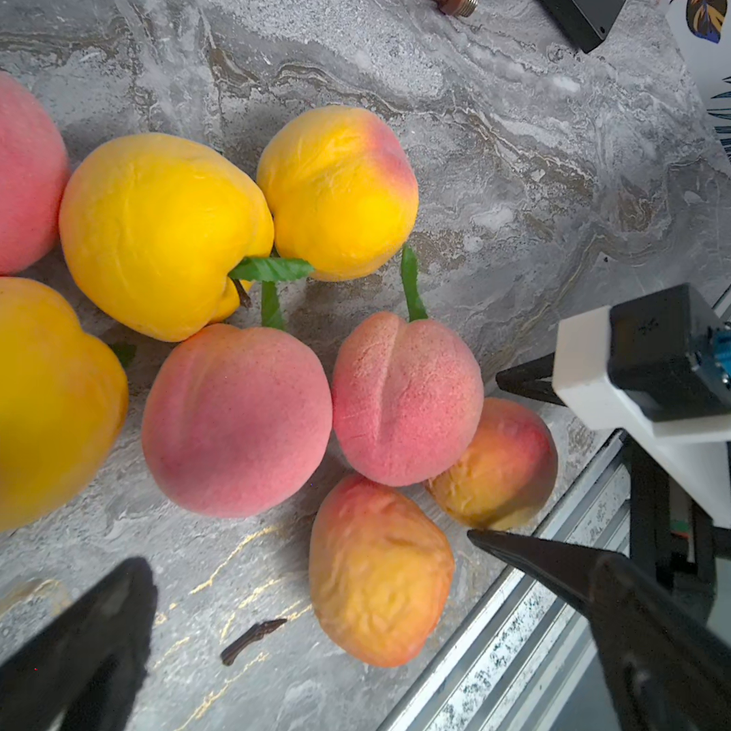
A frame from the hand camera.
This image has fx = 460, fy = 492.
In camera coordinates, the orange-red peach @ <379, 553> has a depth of 19.8 centimetres.
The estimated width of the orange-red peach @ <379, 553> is 6.4 centimetres.
